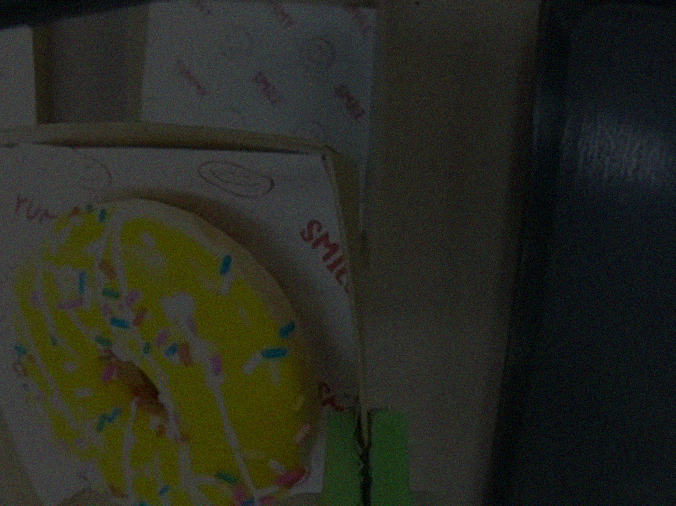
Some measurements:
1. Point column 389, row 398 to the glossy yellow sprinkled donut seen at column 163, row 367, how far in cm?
The vector from point column 389, row 398 to the glossy yellow sprinkled donut seen at column 163, row 367 has a length of 26.5 centimeters.
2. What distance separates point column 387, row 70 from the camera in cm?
Point column 387, row 70 appears at a camera distance of 35.0 centimeters.
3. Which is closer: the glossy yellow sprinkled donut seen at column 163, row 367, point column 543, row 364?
For the glossy yellow sprinkled donut seen at column 163, row 367 versus point column 543, row 364, closer to the camera is the glossy yellow sprinkled donut seen at column 163, row 367.
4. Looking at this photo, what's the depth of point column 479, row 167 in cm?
Point column 479, row 167 appears at a camera distance of 35.6 centimeters.
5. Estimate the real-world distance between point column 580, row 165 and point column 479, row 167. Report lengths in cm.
The actual distance between point column 580, row 165 and point column 479, row 167 is close to 5.2 centimeters.
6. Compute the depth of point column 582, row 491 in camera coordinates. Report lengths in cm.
From where the picture was taken, point column 582, row 491 is about 39.1 centimeters away.
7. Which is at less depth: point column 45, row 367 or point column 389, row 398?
Of point column 45, row 367 and point column 389, row 398, the one in front from the camera's view is point column 45, row 367.
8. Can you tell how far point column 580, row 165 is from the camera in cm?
Point column 580, row 165 is at a depth of 34.0 centimeters.
